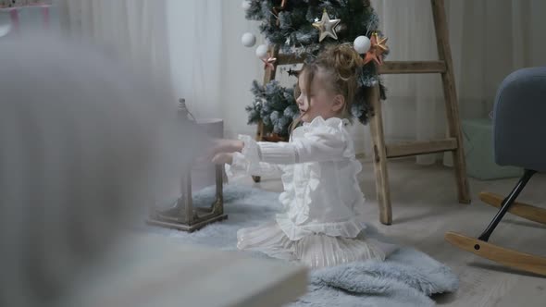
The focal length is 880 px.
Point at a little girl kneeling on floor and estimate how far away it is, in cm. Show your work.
Pixel: (313, 172)
Edge pixels: (307, 264), (328, 48)
Span in the image = √((328 − 307)² + (264 − 48)²) = 217 px
Real span ≈ 65.5 cm
Distance from the camera = focal length × real span / span in the image = 880 × 65.5 / 217 = 265.6 cm
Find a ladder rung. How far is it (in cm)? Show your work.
Pixel: (421, 147)
Edge pixels: (386, 151), (456, 143)
Span in the image = √((456 − 386)² + (151 − 143)²) = 70 px
Real span ≈ 26.1 cm
Distance from the camera = focal length × real span / span in the image = 880 × 26.1 / 70 = 328.1 cm
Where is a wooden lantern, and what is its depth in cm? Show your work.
Pixel: (186, 201)
Edge pixels: (186, 230), (203, 123)
Span in the image = √((203 − 186)² + (230 − 123)²) = 108 px
Real span ≈ 36.5 cm
Distance from the camera = focal length × real span / span in the image = 880 × 36.5 / 108 = 297.4 cm
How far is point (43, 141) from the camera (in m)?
1.304
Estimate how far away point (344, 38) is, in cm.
313.1
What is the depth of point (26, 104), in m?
1.306
